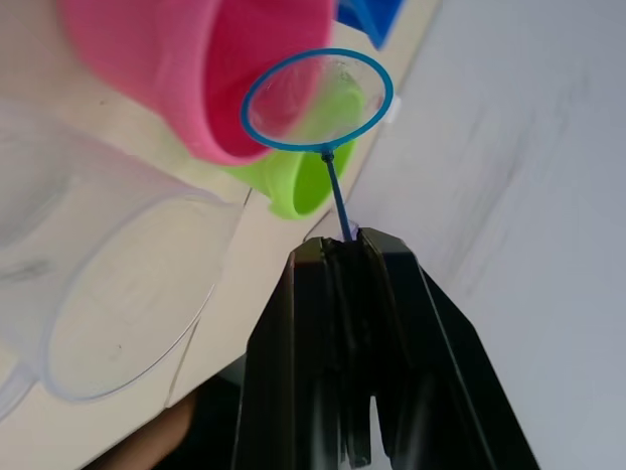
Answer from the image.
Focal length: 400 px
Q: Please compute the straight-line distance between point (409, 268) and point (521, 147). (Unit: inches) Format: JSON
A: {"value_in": 30.2}
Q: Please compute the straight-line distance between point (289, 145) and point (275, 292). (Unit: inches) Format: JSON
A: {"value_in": 4.9}
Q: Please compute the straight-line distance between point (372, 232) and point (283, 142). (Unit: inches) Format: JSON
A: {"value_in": 4.3}
